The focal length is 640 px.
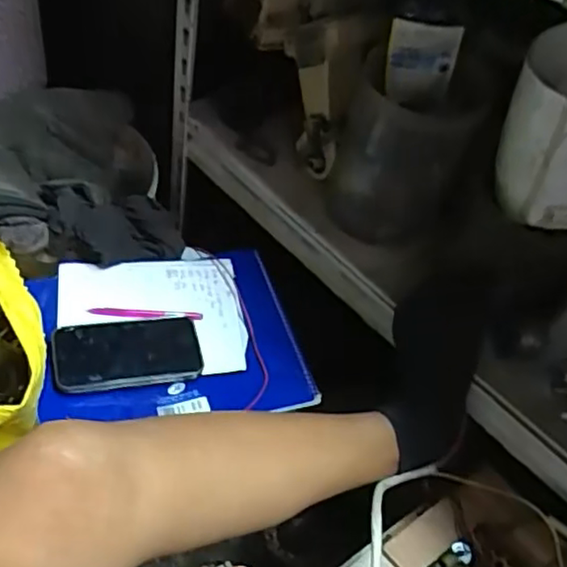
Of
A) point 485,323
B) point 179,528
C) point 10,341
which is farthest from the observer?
point 485,323

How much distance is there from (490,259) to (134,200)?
0.413 m

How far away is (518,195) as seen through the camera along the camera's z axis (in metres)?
0.654

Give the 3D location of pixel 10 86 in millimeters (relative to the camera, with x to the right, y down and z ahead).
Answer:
(-397, -282, 919)

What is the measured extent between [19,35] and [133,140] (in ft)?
0.674

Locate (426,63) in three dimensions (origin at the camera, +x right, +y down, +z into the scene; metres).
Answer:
(0.146, -0.229, 0.754)

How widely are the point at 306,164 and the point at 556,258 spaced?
31.3 cm

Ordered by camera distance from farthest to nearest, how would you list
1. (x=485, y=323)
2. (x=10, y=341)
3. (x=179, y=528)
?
(x=485, y=323)
(x=10, y=341)
(x=179, y=528)

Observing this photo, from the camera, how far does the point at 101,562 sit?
36.6 cm

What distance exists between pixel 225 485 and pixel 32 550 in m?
0.144

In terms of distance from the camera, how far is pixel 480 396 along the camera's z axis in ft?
2.253

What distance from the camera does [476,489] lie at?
65.5 cm

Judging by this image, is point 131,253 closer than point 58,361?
No

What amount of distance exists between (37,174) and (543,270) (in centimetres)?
60.2

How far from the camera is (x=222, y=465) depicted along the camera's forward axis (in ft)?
1.469

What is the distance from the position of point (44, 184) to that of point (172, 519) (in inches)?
21.48

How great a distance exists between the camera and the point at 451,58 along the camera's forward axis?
0.743 metres

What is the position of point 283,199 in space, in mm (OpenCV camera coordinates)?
(-5, -101, 830)

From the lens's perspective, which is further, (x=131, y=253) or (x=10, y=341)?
(x=131, y=253)

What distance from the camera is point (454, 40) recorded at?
720 millimetres

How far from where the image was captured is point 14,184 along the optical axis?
75.9 centimetres

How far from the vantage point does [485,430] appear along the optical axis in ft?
2.276

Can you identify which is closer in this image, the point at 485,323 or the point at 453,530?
the point at 453,530
